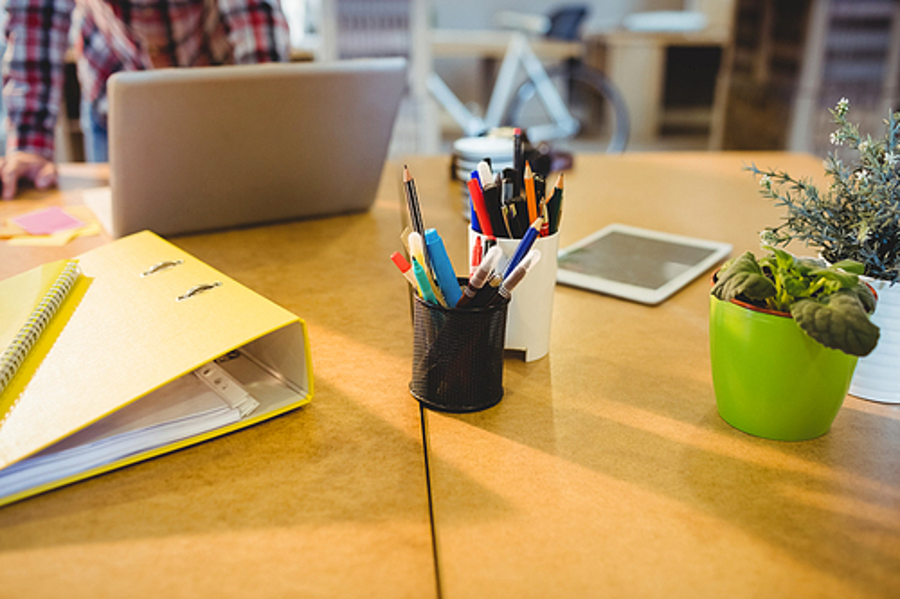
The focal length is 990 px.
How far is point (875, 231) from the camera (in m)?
0.839
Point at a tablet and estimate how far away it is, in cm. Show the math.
Pixel: (638, 263)
Edges: (558, 267), (729, 252)
Size in pixels = √((729 - 558)² + (267 - 252)²) = 172 px
Actual size ≈ 20.7 cm
Distance from the camera = focal length × actual size / size in pixels = 990 × 20.7 / 172 = 119.1 cm
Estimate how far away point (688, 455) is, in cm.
79.5
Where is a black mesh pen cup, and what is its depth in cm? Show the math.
Pixel: (458, 357)
Edges: (458, 308), (458, 411)
Size in pixels = 411 - 308 = 103 px
Actual size ≈ 8.6 cm
Distance from the camera = focal length × actual size / size in pixels = 990 × 8.6 / 103 = 82.7 cm
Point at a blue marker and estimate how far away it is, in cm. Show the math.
Pixel: (441, 267)
Edges: (429, 229), (454, 304)
Size in pixels = √((454 - 429)² + (304 - 229)²) = 79 px
Actual size ≈ 6.6 cm
Distance from the camera = focal length × actual size / size in pixels = 990 × 6.6 / 79 = 82.7 cm
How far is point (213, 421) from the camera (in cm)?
80.4
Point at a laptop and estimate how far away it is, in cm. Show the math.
Pixel: (249, 144)
Edges: (112, 166), (393, 119)
Size in pixels = √((393 - 112)² + (166 - 119)²) = 285 px
Actual size ≈ 35.1 cm
Distance from the camera = focal length × actual size / size in pixels = 990 × 35.1 / 285 = 121.9 cm
